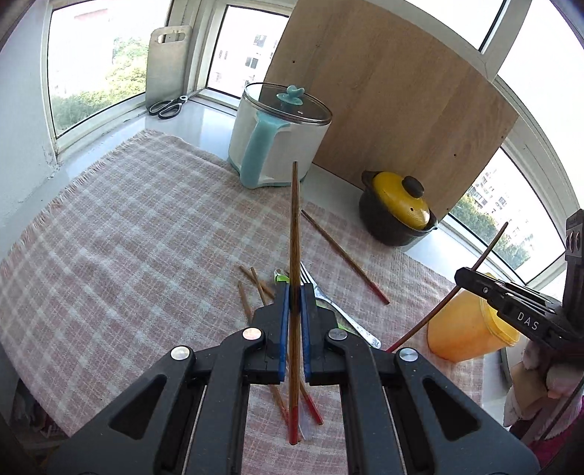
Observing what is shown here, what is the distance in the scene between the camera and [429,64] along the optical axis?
30.2 cm

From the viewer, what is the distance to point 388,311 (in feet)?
1.143

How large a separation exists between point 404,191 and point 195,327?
1.365ft

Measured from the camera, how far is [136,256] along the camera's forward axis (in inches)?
10.27

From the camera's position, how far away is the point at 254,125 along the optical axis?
329 millimetres

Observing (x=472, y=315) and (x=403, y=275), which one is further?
(x=403, y=275)

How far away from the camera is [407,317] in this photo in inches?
13.91

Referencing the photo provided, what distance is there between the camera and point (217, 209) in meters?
0.355

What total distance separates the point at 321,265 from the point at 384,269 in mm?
134

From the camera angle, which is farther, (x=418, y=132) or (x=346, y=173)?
(x=346, y=173)

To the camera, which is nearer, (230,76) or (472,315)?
(472,315)

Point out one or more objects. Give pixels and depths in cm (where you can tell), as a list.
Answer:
- checked cloth [142,226]: 28.9 cm
- wooden chopstick [294,226]
- pale cutting board [166,65]: 41.6 cm

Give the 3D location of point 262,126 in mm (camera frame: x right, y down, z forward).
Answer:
(-43, -159, 301)

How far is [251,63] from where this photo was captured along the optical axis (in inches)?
19.79

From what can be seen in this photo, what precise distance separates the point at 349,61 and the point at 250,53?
304mm

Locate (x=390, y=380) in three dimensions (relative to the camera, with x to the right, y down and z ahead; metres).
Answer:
(0.034, 0.050, 0.063)

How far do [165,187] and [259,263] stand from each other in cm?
20.8

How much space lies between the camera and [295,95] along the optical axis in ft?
1.138
